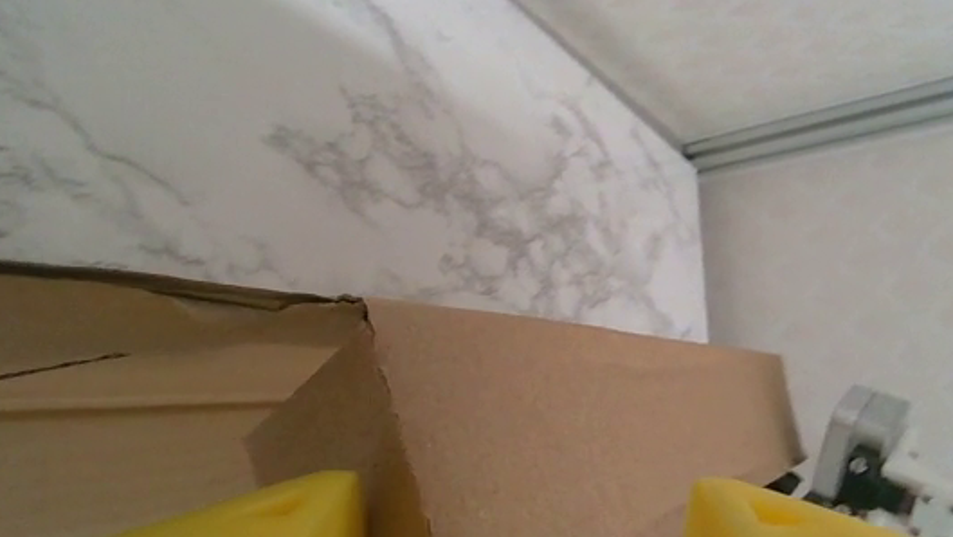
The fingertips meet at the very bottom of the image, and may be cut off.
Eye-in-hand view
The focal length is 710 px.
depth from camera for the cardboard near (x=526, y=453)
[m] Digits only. 0.123
